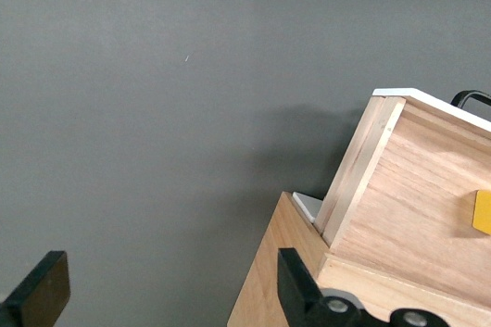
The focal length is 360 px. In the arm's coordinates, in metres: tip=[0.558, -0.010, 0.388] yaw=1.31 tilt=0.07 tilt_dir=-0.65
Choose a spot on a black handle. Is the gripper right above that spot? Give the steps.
Black handle: at (459, 100)
Going straight down, the gripper lands at: (198, 137)
Error right in the picture ≈ 0.296 m
Error up in the picture ≈ 0.060 m
Picture right, in the arm's axes = (cos(yaw), sin(yaw)) = (cos(1.31), sin(1.31)) = (0.258, 0.966)
Picture up, in the arm's axes = (-sin(yaw), cos(yaw)) = (-0.966, 0.258)
Move = error right × picture right + error up × picture up = 0.296 × (0.258, 0.966) + 0.060 × (-0.966, 0.258) = (0.018, 0.301) m
Target = tip + move = (0.558, -0.010) + (0.018, 0.301) = (0.576, 0.291) m
Distance to move = √(0.018² + 0.301²) = 0.302 m
Lined up (within 0.02 m)? 0.302 ≥ 0.02, so no
